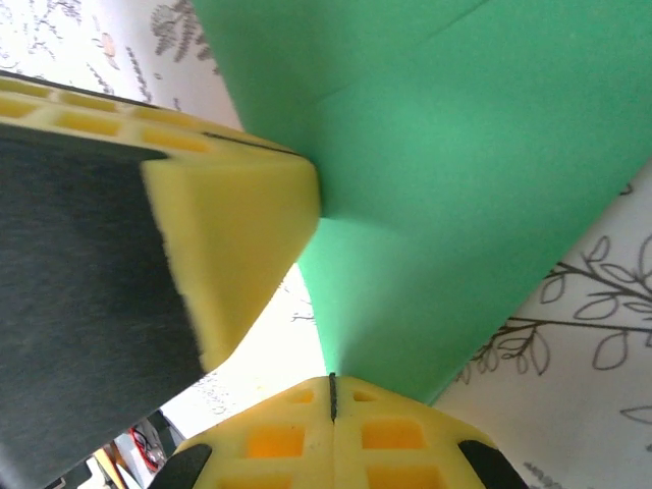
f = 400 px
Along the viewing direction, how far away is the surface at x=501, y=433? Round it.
3 in
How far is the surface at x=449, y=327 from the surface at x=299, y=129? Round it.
2 in
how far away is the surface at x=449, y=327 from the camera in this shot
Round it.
3 in
